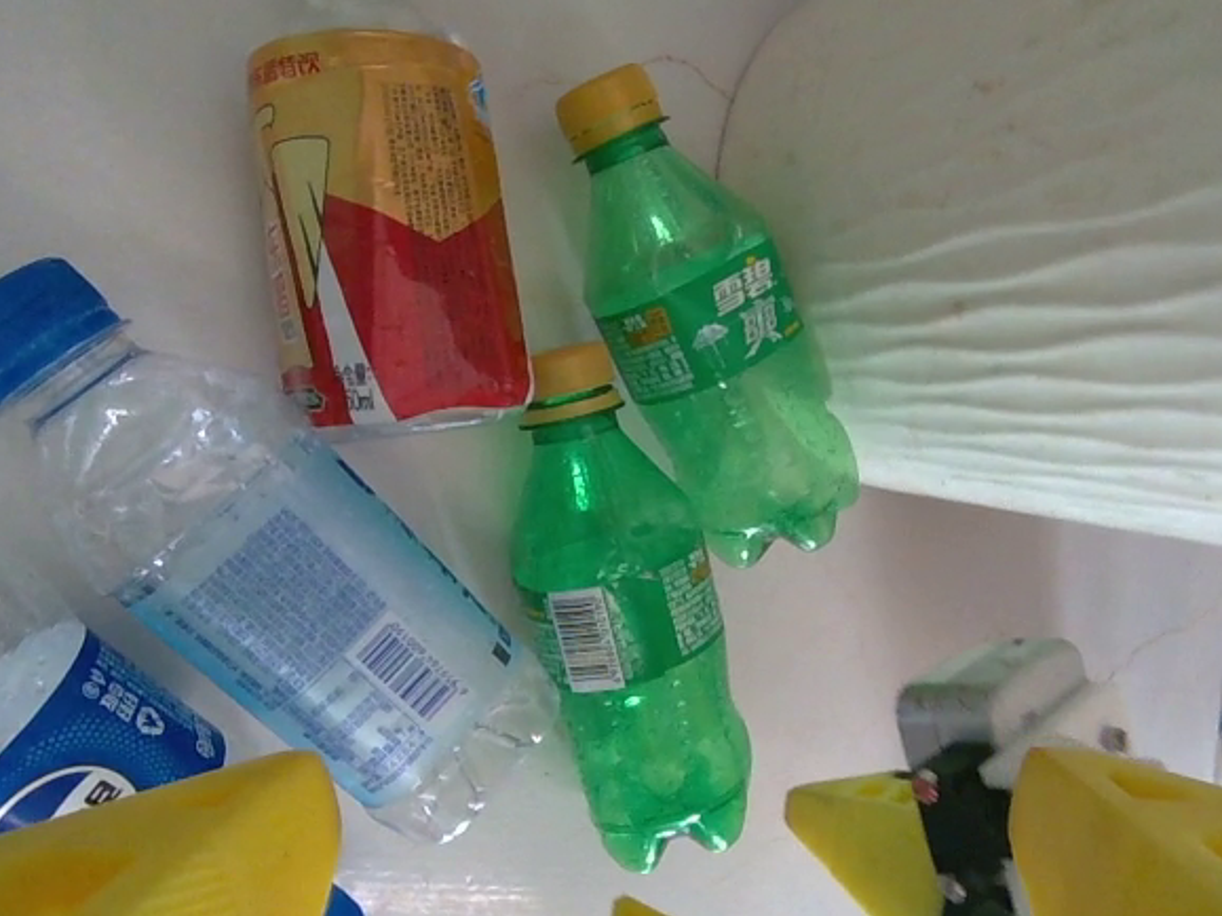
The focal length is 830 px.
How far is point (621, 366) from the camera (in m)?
0.259
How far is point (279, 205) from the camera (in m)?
0.192
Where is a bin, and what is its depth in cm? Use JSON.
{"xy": [1081, 256], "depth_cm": 19.7}
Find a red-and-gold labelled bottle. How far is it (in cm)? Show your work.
Location: (387, 233)
Edge pixels: (264, 214), (500, 185)
Span in the image = √((500 - 264)² + (214 - 185)²) = 238 px
Physical span ≈ 5.6 cm
Distance = focal length · physical span / span in the image = 830 · 5.6 / 238 = 19.5 cm
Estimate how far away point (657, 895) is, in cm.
31.3
